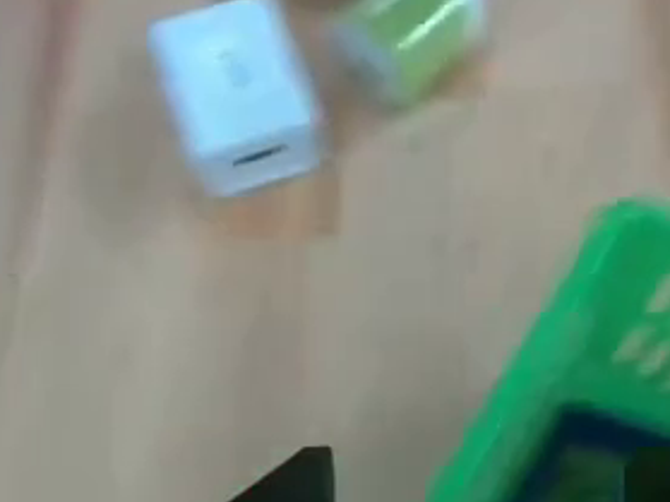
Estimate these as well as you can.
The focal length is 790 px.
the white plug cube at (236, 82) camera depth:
209 millimetres
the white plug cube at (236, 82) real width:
37 millimetres
